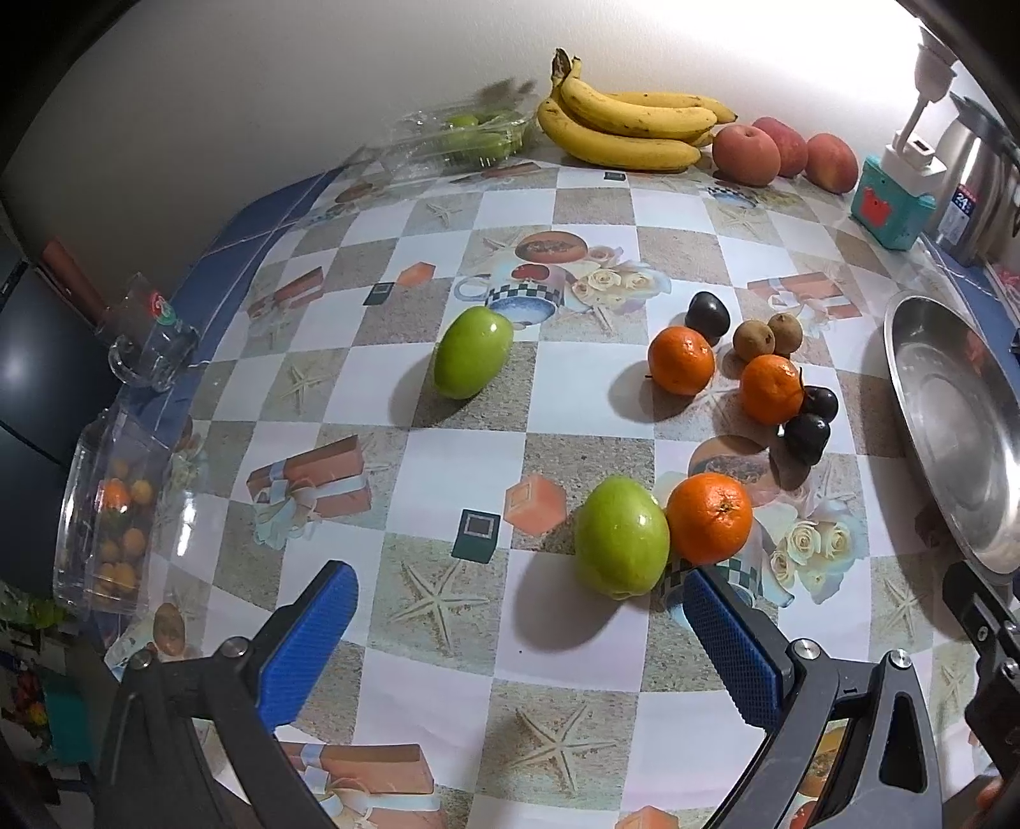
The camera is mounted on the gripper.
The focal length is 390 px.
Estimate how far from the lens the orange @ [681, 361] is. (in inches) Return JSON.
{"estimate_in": 7.0}

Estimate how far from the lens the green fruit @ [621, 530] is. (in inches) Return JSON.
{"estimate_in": 5.6}

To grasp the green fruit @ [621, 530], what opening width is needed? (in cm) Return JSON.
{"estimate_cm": 3.8}

